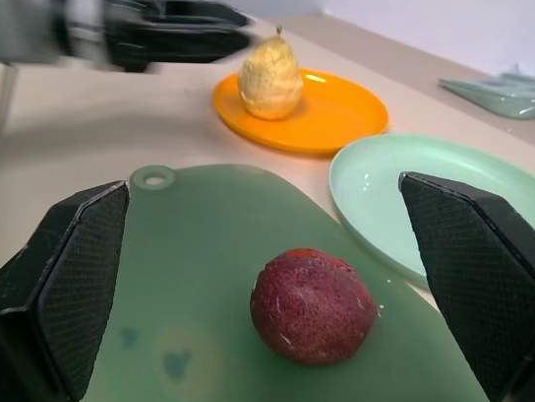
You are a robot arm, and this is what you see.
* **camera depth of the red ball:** 7.5 inches.
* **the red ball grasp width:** 2.5 inches.
